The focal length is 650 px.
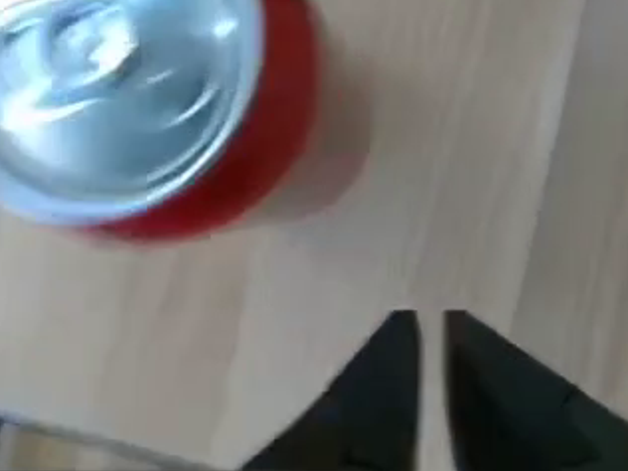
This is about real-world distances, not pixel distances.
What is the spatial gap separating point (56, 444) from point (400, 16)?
227 millimetres

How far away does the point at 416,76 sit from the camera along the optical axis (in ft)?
0.682

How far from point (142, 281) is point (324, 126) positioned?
0.272 feet

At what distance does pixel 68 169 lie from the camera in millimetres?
150

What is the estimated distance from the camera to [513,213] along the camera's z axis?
205 mm

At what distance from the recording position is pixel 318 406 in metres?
0.072

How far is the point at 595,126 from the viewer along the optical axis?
240 millimetres

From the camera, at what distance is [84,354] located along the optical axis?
0.235 metres

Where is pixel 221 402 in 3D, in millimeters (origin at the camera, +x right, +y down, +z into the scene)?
(-31, 57, 226)

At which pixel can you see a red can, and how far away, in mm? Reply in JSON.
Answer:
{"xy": [102, 56], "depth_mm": 146}

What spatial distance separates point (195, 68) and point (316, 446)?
0.103 m

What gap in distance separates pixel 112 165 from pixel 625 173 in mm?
189

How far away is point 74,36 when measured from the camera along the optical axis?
0.480ft

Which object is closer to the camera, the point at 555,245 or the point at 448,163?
the point at 448,163

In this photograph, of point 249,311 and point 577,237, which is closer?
point 249,311

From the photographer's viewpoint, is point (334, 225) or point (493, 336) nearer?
point (493, 336)

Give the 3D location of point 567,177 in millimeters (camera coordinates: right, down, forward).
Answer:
(99, -23, 243)

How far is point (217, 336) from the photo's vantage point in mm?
225
